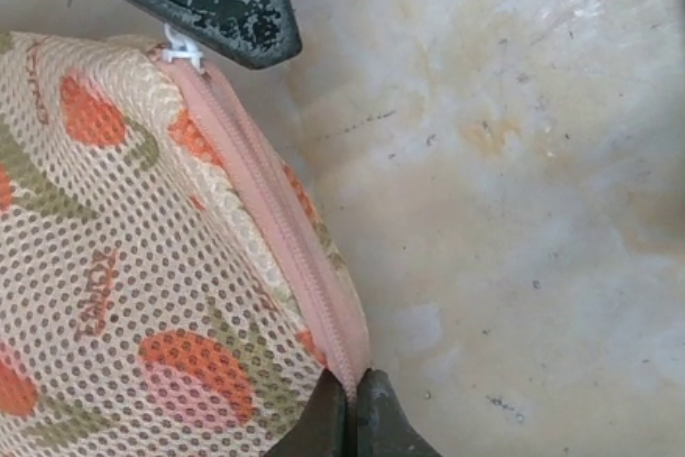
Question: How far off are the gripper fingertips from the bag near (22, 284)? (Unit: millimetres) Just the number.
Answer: 88

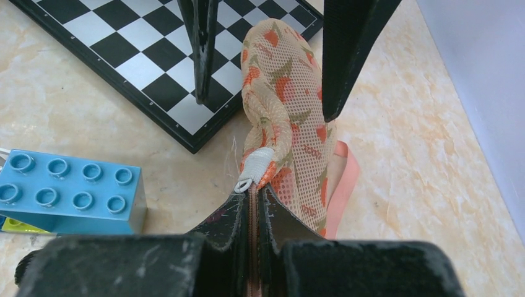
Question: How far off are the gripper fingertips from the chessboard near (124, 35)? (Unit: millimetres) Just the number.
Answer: 256

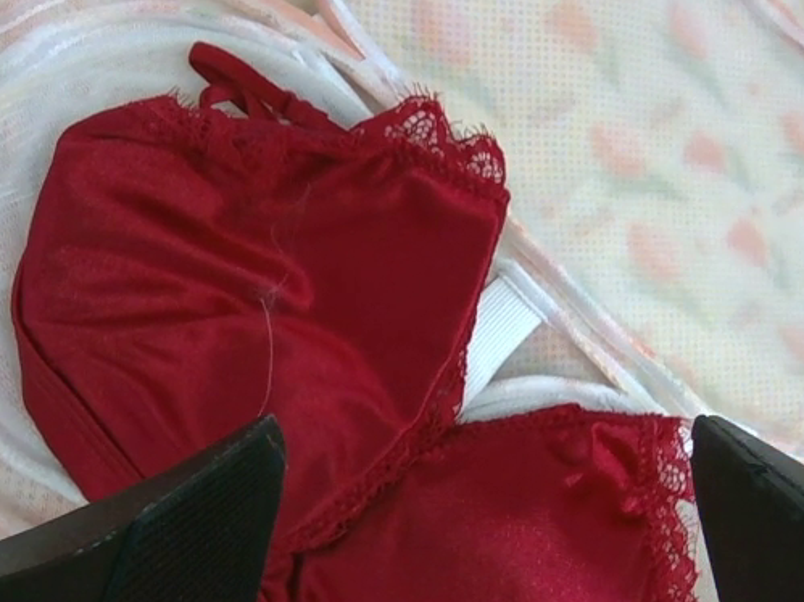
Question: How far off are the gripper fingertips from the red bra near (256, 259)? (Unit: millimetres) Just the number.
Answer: 104

